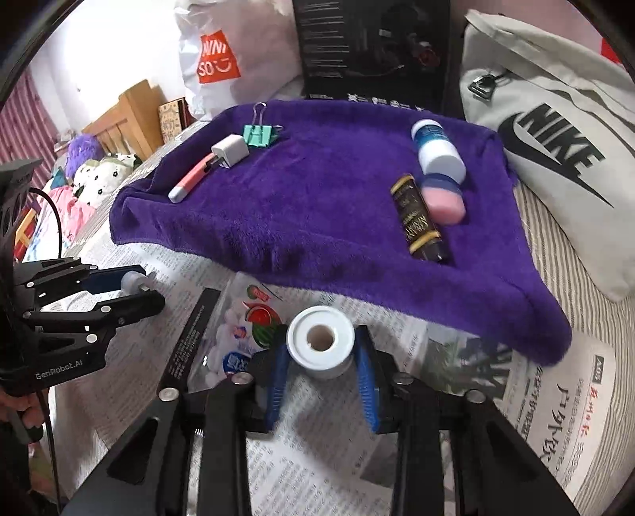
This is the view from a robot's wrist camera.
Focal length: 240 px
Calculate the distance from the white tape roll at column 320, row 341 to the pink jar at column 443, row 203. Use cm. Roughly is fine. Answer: About 12 cm, straight-line.
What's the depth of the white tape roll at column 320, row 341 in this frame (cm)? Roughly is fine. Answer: I'd say 11 cm.
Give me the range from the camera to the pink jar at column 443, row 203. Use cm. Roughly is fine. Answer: I'd say 15 cm.
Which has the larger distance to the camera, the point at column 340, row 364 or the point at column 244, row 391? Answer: the point at column 340, row 364
